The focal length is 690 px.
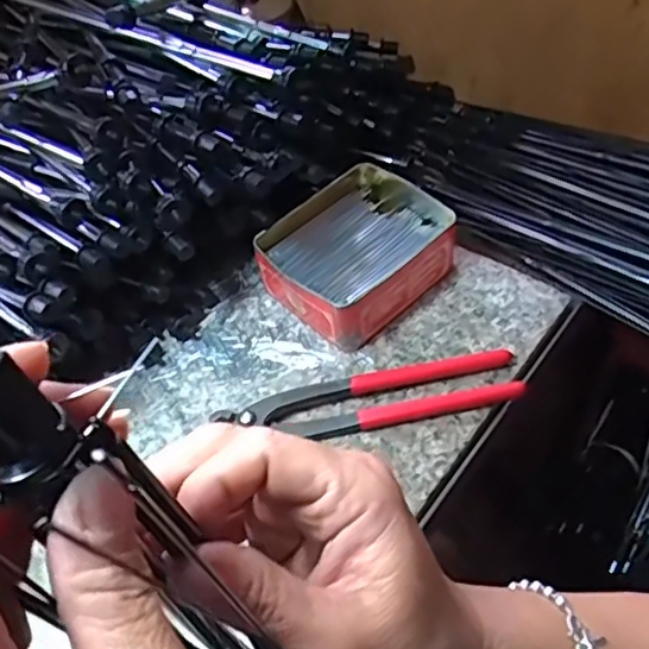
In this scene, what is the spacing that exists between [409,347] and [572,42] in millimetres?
290

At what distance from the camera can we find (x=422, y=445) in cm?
42.6

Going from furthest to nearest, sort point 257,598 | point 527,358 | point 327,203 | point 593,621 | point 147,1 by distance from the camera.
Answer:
point 147,1 > point 327,203 > point 527,358 > point 593,621 > point 257,598

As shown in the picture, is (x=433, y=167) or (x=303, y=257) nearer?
(x=303, y=257)

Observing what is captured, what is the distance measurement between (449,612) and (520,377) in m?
0.261

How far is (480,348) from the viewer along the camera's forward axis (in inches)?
18.32

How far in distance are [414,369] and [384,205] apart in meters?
0.149

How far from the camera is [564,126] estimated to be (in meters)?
0.595

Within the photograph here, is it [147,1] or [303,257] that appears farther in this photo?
[147,1]

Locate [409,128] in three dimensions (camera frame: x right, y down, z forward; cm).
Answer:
(8.1, -18.6, 65.4)

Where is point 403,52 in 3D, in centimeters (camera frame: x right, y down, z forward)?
(7.7, -26.4, 66.7)

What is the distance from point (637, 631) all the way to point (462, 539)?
80.4 centimetres

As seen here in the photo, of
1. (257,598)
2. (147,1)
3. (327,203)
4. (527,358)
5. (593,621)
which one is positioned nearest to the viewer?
(257,598)

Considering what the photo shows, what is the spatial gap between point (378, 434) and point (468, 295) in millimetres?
131

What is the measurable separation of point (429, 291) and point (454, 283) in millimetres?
20

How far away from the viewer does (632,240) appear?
1.590ft

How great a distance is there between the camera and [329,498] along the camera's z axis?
8.04 inches

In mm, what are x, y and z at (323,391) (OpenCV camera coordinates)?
(0, 43, 443)

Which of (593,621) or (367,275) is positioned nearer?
(593,621)

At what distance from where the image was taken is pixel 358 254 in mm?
503

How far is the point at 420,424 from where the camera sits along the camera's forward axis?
43.4cm

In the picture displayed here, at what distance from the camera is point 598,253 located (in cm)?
48.9

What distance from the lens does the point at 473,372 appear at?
1.490ft
